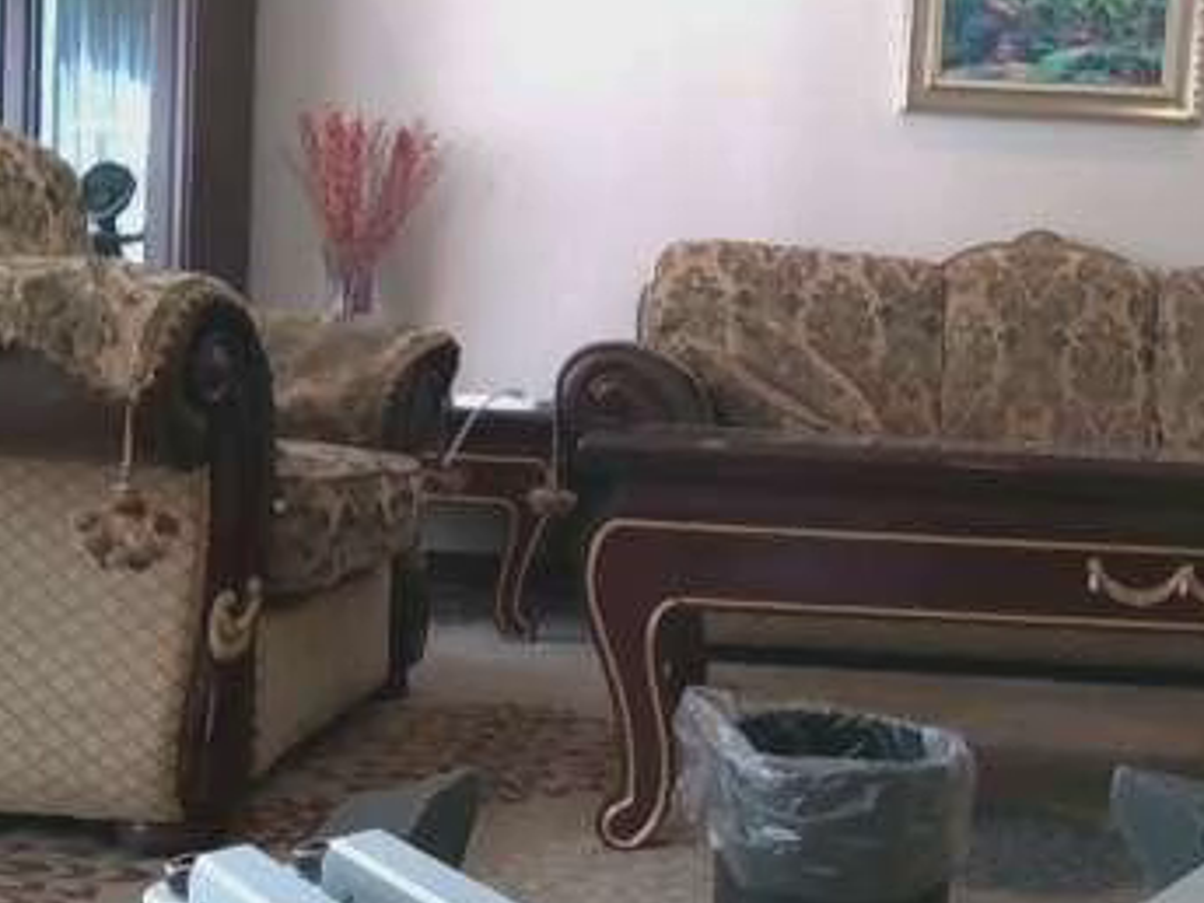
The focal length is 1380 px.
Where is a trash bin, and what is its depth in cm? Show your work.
Location: (831, 810)
Endpoints: (684, 799), (971, 799)
Span in pixels = 971 - 684 = 287 px
Physical span ≈ 25.1 cm
Distance from the camera = focal length * physical span / span in pixels = 1380 * 25.1 / 287 = 120.7 cm
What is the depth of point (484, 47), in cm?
371.2
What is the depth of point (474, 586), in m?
3.704
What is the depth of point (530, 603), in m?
3.061
